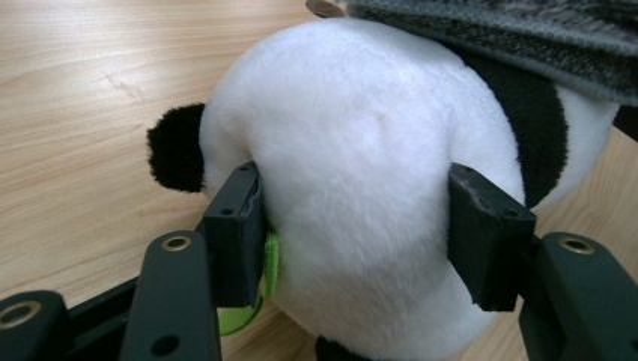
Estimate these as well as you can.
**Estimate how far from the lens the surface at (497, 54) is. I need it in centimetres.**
12.0 centimetres.

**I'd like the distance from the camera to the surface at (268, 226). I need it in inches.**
3.6 inches.

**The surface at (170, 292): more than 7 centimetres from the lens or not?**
No.

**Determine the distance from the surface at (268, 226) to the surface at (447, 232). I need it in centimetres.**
4.7 centimetres.

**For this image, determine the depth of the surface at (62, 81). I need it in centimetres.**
19.7 centimetres.

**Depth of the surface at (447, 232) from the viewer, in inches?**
3.2 inches.

